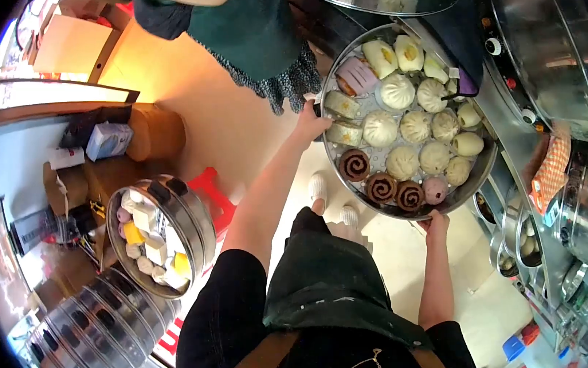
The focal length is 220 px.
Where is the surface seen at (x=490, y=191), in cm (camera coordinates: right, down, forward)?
(83.3, 3.0, 68.3)

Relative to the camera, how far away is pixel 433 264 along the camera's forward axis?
1.380 feet

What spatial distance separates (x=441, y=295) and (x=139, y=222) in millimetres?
1018

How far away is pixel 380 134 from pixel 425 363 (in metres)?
0.49

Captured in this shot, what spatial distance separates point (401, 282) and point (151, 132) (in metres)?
1.78

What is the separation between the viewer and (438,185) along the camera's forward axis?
0.52m

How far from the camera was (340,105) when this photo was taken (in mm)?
500

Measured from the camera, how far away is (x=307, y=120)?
0.45 m

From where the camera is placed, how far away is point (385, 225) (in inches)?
46.19

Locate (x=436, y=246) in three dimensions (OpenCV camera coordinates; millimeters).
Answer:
(334, 149, 435)

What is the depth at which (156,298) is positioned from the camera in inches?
32.71

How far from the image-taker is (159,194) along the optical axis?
27.34 inches

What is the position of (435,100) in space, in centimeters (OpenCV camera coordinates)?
(36.1, -21.9, 46.5)

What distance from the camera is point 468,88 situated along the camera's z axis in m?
0.34

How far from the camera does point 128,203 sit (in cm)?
75.8

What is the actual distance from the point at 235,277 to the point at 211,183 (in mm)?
1095

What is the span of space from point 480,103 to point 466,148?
0.17 metres

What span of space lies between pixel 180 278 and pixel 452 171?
0.98 m
